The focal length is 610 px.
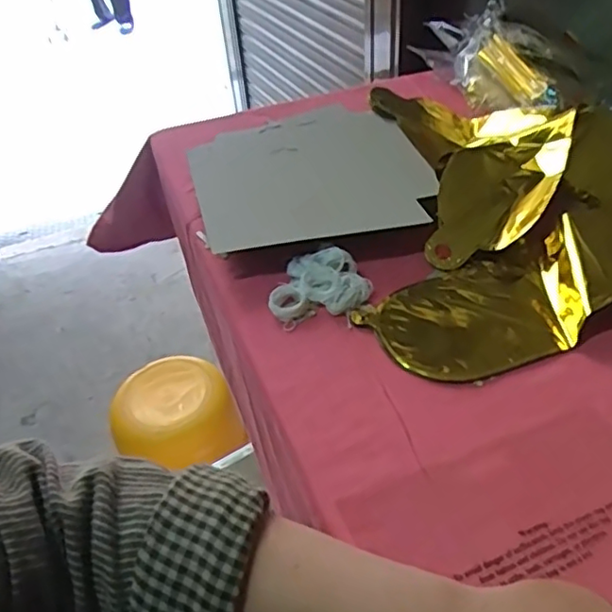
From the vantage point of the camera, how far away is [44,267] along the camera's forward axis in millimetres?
1860

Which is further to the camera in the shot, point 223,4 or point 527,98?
point 223,4

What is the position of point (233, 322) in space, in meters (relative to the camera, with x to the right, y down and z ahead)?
(-0.058, 0.013, 0.491)

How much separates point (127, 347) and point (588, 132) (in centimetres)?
121.7

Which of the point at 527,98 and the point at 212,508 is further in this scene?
the point at 527,98

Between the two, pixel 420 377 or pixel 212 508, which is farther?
pixel 420 377

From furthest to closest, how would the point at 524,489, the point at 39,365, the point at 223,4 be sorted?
the point at 39,365, the point at 223,4, the point at 524,489

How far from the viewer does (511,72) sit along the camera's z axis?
66.8 centimetres

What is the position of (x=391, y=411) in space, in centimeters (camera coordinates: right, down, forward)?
(5.9, 7.2, 42.0)

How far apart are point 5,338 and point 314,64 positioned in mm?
1173

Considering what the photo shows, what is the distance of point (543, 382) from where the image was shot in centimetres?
44.3

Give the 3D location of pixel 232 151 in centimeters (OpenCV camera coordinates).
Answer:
(-7.7, -16.2, 63.6)

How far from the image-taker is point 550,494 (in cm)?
37.1

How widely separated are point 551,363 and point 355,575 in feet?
0.838

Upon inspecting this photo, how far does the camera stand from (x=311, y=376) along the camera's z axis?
17.38 inches

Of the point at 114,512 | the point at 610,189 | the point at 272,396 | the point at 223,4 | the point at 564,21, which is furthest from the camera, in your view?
the point at 223,4

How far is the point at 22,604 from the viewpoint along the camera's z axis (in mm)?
256

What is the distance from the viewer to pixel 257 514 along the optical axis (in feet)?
0.952

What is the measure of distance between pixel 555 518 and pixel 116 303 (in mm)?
1507

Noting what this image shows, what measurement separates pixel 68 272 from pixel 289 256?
148.1cm

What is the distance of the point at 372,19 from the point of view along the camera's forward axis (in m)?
0.989

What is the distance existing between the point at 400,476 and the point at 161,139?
481 millimetres

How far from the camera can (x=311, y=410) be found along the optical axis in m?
0.418
